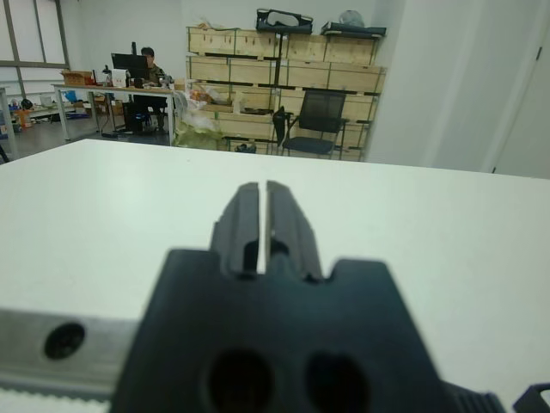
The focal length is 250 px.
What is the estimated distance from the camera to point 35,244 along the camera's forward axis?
0.251 m

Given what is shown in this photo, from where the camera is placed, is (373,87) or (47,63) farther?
(47,63)

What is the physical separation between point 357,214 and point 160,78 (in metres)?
4.106

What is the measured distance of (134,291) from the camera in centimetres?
20.3

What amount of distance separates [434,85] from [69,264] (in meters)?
3.150

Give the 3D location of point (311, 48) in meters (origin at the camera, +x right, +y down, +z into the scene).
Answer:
(0.593, -1.820, 2.901)

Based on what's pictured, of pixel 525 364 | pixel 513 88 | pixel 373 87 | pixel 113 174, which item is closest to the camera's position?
pixel 525 364

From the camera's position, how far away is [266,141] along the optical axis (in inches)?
123.89

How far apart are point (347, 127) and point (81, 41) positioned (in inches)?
178.90

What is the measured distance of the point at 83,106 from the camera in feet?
15.100

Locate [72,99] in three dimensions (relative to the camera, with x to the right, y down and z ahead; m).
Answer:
(-3.328, -1.924, 4.473)

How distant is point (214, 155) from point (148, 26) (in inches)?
173.72

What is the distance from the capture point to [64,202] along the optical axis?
0.333 meters

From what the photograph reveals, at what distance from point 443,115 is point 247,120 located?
2.061 metres

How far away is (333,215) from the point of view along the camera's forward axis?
0.349 metres

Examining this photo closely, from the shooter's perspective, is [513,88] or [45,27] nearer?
[513,88]

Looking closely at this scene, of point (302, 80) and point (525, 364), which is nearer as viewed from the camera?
point (525, 364)

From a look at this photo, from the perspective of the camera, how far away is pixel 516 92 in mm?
2213

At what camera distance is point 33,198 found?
1.106 feet

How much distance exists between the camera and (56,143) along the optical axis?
3.338 metres

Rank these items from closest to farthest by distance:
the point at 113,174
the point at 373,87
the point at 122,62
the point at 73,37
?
1. the point at 113,174
2. the point at 373,87
3. the point at 122,62
4. the point at 73,37

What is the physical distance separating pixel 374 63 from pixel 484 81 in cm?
106.4

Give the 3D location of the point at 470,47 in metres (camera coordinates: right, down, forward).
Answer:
(1.891, -1.434, 2.214)
